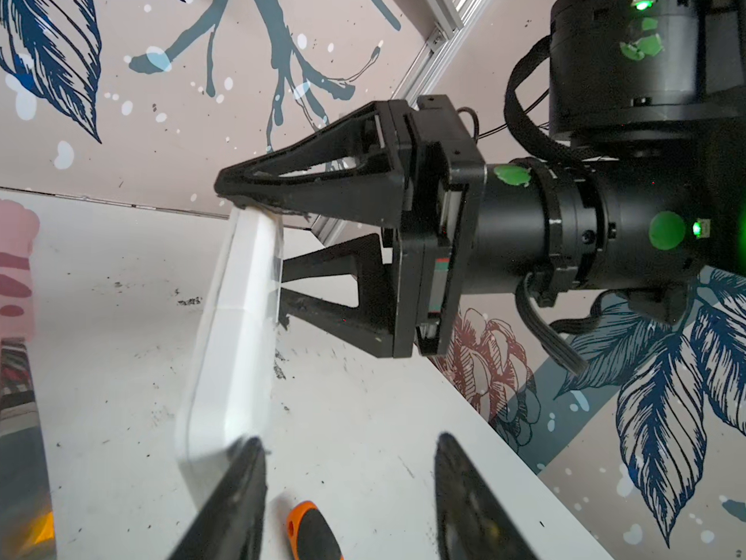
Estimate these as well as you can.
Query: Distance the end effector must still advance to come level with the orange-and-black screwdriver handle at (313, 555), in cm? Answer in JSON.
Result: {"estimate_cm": 6.2}
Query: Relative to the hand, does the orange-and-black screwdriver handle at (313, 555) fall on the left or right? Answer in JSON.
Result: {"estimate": "left"}
